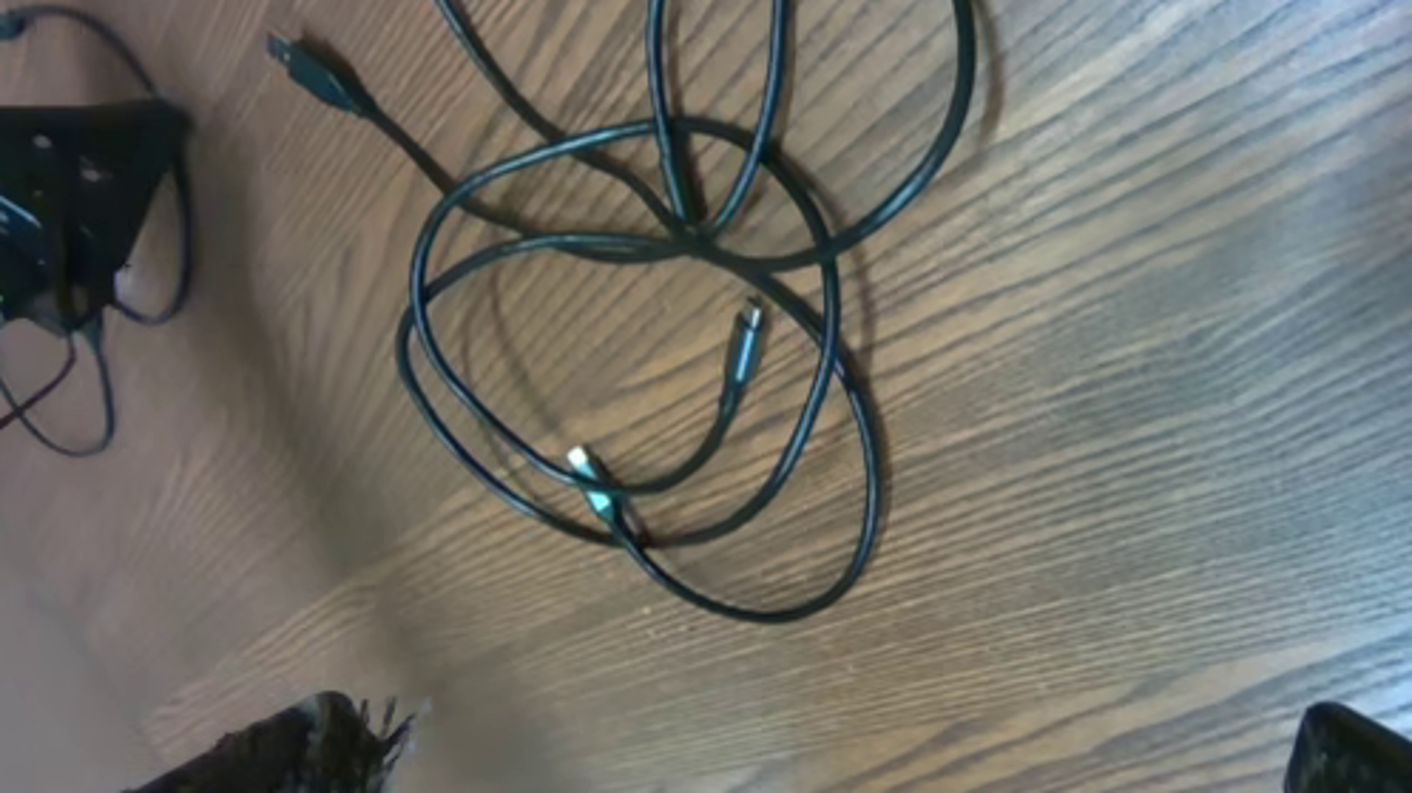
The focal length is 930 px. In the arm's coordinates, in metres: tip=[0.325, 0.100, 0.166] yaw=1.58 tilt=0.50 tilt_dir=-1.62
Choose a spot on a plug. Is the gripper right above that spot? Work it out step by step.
Plug: at (319, 69)
Where the gripper would land: (1175, 312)
Offset right in the image ~ -0.331 m
Offset up in the image ~ 0.050 m
Image right, in the arm's axes = (cos(yaw), sin(yaw)) = (cos(1.58), sin(1.58)) = (-0.009, 1.000)
Image up, in the arm's axes = (-sin(yaw), cos(yaw)) = (-1.000, -0.009)
Move = offset right * image right + offset up * image up = -0.331 * (-0.009, 1.000) + 0.050 * (-1.000, -0.009) = (-0.047, -0.331) m
New position = tip + move = (0.325, 0.100) + (-0.047, -0.331) = (0.278, -0.231) m
Length of the move = sqrt((-0.047)**2 + (-0.331)**2) = 0.334 m
Lined up (within 0.02 m)? 0.334 >= 0.02, so no
